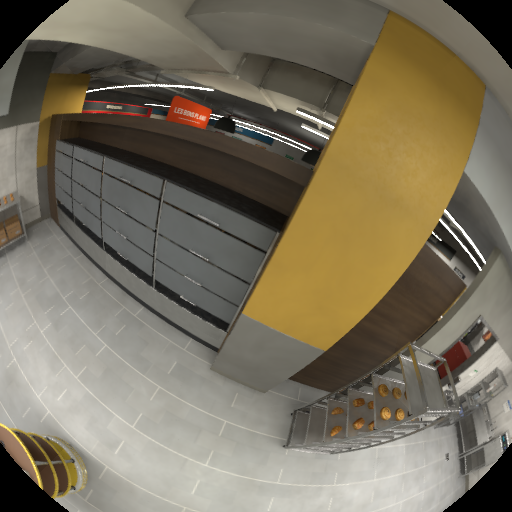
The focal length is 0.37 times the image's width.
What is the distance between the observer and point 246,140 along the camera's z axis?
30.478ft

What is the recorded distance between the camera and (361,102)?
1.865ft

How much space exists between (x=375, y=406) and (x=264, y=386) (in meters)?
1.284

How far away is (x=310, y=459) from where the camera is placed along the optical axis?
1.226m

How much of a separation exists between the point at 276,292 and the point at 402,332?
1432mm

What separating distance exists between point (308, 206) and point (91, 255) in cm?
310.0

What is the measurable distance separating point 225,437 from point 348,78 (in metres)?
3.313

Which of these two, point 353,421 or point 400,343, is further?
point 400,343

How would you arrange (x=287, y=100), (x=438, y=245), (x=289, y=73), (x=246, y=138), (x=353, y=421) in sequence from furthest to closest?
(x=246, y=138), (x=438, y=245), (x=287, y=100), (x=289, y=73), (x=353, y=421)

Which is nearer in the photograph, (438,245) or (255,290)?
(255,290)

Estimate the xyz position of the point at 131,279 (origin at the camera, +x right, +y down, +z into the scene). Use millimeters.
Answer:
(-1554, 293, 2022)

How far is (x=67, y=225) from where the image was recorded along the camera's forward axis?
216.1cm

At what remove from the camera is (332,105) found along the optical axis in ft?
4.886

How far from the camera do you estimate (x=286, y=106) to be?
2.023 meters

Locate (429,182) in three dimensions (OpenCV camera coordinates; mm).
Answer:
(858, -363, 615)

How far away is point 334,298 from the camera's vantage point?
1.054 meters

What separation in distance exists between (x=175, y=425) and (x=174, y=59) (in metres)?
3.619

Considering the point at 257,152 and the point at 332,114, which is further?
the point at 332,114

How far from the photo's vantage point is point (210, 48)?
85.2cm

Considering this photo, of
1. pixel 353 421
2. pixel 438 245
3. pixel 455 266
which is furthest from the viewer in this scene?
pixel 438 245

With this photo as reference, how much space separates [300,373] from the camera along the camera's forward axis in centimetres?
202.5

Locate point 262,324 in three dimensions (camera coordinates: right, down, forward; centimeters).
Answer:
(4.7, 49.2, 131.0)

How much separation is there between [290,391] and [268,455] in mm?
918
